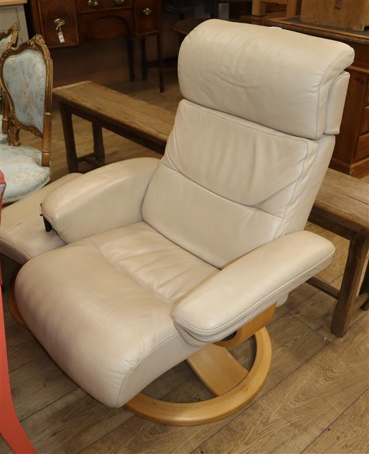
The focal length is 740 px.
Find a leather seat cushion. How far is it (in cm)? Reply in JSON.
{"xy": [110, 307], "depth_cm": 192.7}
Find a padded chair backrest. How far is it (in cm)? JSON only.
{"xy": [247, 137], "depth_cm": 212.4}
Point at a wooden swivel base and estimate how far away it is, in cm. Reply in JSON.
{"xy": [210, 375], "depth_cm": 223.4}
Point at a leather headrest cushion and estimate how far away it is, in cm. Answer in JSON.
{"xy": [264, 74], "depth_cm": 199.2}
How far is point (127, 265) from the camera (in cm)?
218.1
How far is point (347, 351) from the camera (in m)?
2.373
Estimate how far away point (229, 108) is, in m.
2.143
